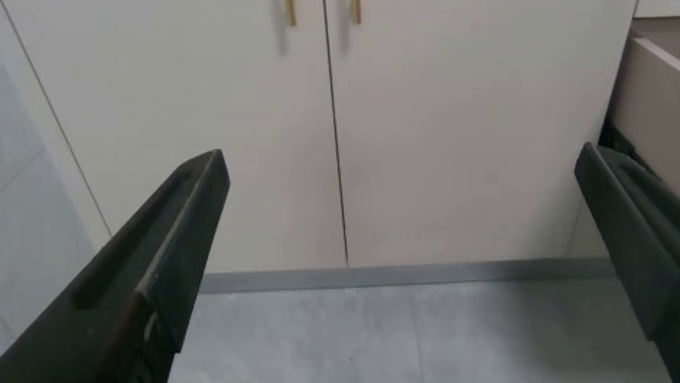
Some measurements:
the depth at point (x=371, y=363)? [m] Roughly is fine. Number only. 0.84
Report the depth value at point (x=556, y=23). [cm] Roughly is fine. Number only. 59
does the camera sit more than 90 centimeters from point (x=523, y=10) No.
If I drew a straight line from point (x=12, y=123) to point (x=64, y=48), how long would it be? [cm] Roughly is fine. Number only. 12
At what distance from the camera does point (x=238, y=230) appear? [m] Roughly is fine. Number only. 0.80
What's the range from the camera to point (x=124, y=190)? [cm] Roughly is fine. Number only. 74
